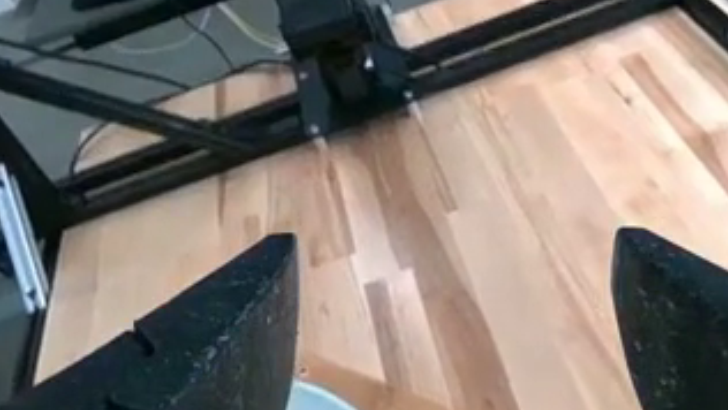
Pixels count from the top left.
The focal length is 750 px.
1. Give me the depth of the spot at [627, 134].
27.0 inches, roughly.
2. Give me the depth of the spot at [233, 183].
32.0 inches, roughly.
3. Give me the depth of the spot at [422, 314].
24.5 inches, roughly.
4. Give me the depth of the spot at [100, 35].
43.1 inches, roughly.
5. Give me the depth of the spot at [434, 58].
33.2 inches, roughly.
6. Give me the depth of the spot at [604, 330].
22.2 inches, roughly.
